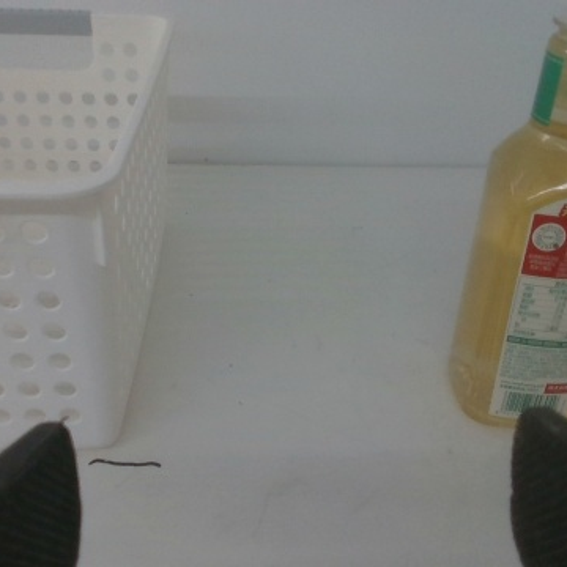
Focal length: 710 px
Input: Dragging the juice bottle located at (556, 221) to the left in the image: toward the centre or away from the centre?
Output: toward the centre
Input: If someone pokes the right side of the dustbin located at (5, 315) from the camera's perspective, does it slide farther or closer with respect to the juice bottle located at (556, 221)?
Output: farther
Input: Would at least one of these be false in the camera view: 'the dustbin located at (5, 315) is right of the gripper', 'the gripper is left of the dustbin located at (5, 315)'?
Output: yes
